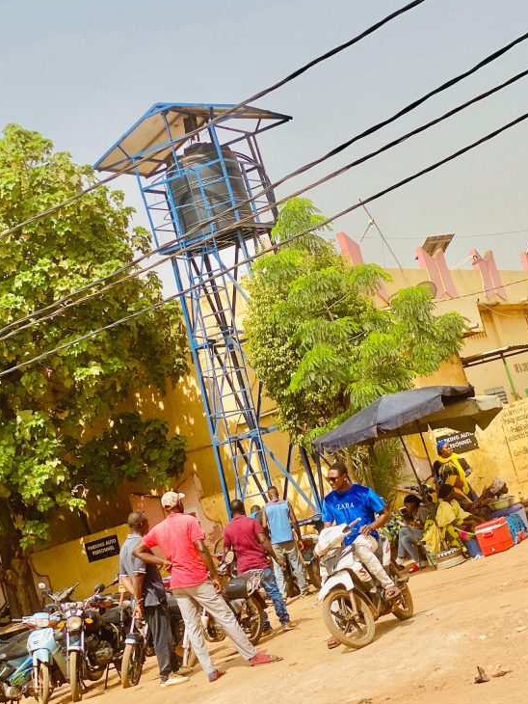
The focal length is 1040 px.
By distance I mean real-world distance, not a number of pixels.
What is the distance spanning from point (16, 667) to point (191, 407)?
13791mm

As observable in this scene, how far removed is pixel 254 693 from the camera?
29.2ft

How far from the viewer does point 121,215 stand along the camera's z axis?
25.0 m

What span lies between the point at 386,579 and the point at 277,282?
1200 centimetres

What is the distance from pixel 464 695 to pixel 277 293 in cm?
1474

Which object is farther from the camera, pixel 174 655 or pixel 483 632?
pixel 174 655

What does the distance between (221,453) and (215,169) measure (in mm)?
6643

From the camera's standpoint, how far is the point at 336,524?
993 centimetres

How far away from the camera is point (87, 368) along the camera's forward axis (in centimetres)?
2255

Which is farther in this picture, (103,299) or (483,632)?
(103,299)

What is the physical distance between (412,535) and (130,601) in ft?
14.6

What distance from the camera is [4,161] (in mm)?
22952

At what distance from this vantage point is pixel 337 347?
2021cm

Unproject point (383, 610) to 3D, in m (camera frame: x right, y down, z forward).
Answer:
(1.11, 2.40, 9.70)

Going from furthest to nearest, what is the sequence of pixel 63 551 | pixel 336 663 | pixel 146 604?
pixel 63 551, pixel 146 604, pixel 336 663

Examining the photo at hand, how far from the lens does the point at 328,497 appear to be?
10.2 m

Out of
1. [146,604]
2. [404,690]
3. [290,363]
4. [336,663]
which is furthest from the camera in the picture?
[290,363]

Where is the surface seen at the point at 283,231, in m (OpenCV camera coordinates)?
(0.39, -2.39, 20.75)

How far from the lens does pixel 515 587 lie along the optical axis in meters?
10.2

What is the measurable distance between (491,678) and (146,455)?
18689mm

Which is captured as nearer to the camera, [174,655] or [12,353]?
[174,655]

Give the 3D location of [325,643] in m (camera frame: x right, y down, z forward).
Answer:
(0.61, 2.92, 10.44)

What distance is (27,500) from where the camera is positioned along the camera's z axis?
871 inches
